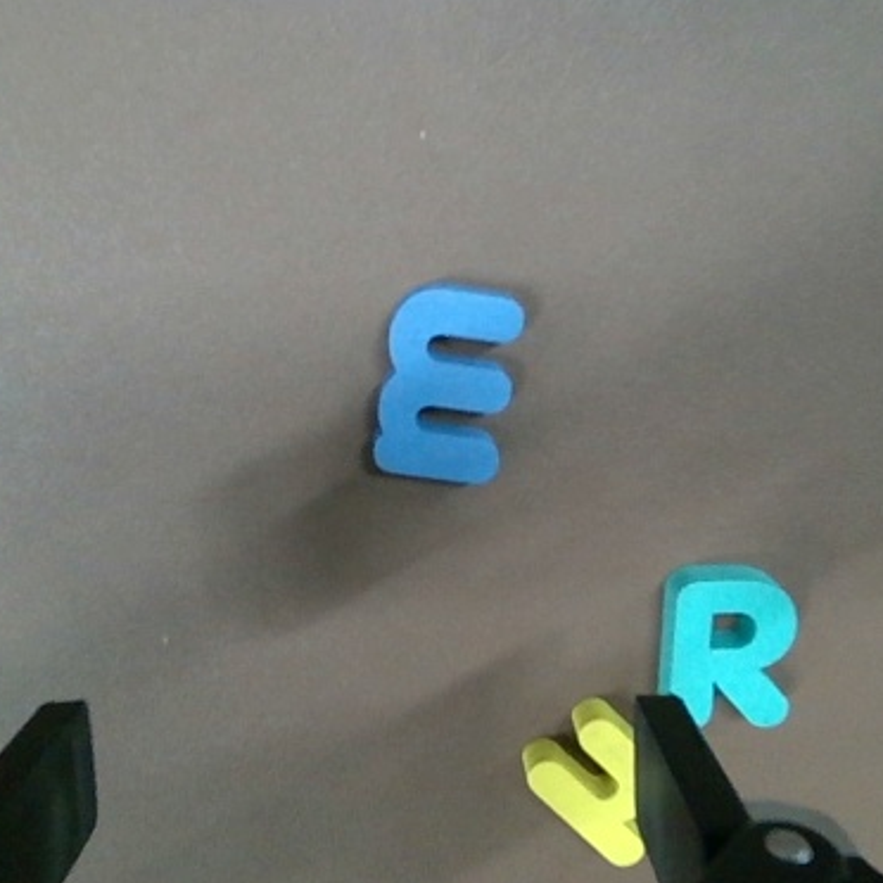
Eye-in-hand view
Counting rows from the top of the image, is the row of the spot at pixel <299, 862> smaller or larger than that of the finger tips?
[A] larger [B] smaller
[A] larger
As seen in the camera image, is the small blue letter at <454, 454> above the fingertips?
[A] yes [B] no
[A] yes
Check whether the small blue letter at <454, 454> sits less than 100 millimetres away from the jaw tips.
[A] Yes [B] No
[A] Yes
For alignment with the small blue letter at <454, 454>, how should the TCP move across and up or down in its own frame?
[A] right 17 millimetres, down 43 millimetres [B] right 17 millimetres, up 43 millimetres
[B] right 17 millimetres, up 43 millimetres
